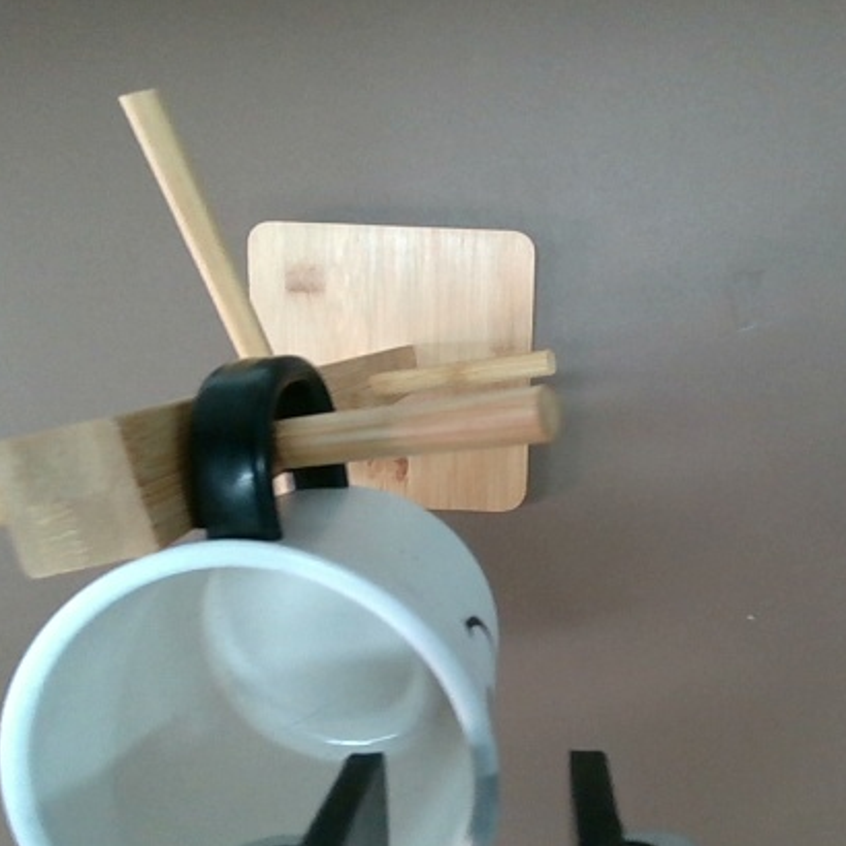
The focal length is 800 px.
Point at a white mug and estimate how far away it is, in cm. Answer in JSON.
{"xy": [188, 704], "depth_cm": 20.3}
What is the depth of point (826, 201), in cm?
44.2
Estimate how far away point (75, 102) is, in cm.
43.5
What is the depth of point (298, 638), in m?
0.21
